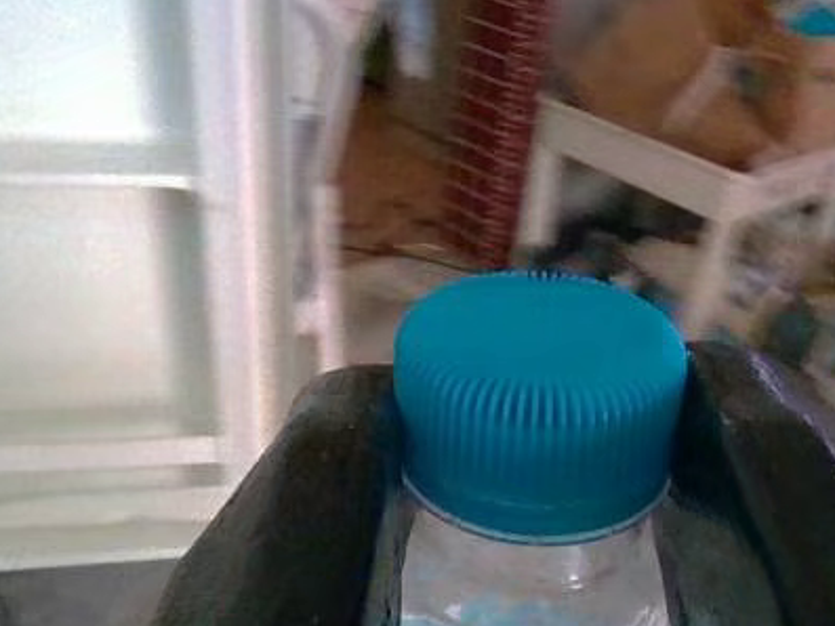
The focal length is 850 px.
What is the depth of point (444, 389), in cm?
7.9
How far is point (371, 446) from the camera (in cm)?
7.3
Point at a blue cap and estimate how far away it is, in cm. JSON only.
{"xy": [537, 381], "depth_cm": 7.9}
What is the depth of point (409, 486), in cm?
8.4
